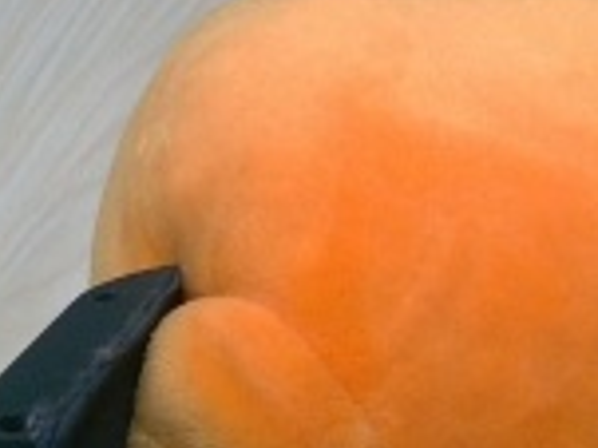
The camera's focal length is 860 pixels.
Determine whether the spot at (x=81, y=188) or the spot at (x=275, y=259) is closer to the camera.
spot at (x=275, y=259)
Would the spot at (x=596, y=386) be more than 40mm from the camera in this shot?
Yes.
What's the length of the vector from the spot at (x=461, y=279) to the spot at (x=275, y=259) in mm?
18
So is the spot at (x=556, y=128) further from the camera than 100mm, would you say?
No.
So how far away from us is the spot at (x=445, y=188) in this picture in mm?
81
